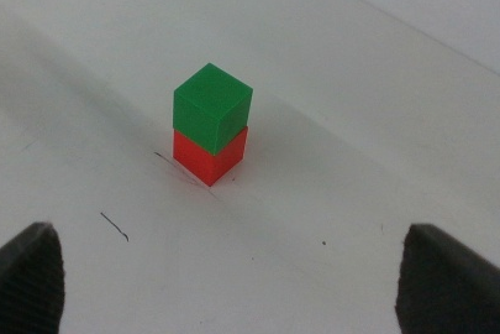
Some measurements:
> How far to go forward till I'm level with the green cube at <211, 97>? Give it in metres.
0.347 metres.
